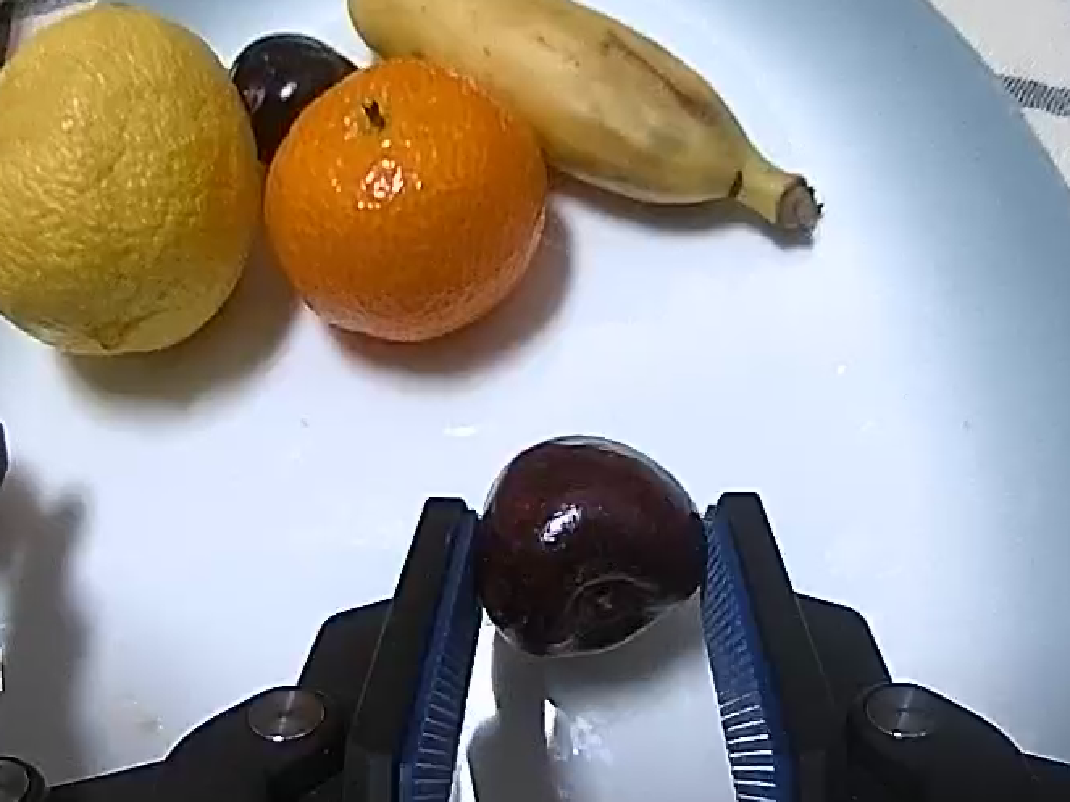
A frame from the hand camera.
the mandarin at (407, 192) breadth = 4.5 centimeters
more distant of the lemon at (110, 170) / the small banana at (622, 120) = The small banana
